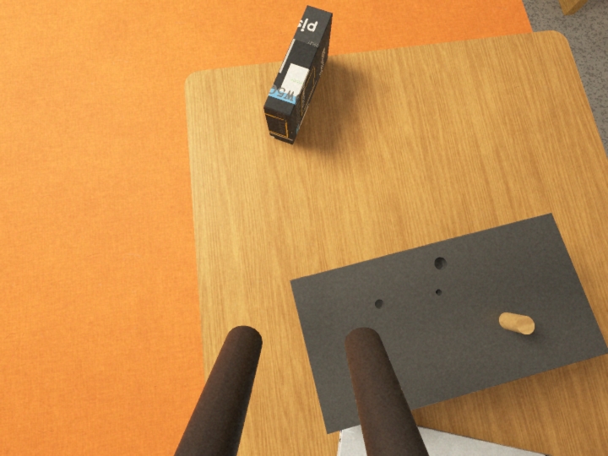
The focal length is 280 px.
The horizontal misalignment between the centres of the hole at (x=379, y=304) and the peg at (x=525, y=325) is 3 in.
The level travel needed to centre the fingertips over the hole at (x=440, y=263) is 4 in.
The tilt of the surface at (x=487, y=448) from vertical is 74 deg.
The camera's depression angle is 80 deg.
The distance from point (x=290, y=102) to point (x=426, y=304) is 7 in.
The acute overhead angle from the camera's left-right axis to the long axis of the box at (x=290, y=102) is 70 deg.
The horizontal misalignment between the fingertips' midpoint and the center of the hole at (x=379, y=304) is 2 in.
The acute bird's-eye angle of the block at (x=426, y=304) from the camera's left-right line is 14 deg.
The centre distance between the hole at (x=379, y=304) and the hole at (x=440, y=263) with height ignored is 2 in.
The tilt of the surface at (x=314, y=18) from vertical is 90 deg.
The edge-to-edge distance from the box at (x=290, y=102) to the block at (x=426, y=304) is 5 in.
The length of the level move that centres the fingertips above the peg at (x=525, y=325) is 5 in.
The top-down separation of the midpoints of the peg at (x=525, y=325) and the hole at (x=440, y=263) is 2 in.
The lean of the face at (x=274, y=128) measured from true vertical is 0 deg.
